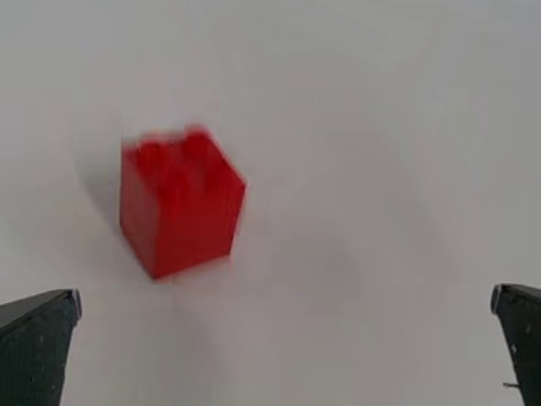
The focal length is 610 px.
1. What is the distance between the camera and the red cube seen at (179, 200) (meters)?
0.174 m from the camera.
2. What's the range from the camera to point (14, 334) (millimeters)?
It's about 76 mm away.
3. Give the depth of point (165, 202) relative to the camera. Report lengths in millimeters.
Somewhere near 171 mm.
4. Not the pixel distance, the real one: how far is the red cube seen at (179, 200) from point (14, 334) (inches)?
I'd say 3.9 in.
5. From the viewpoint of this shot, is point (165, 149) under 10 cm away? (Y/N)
N
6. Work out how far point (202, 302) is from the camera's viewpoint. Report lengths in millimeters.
It's roughly 188 mm from the lens.
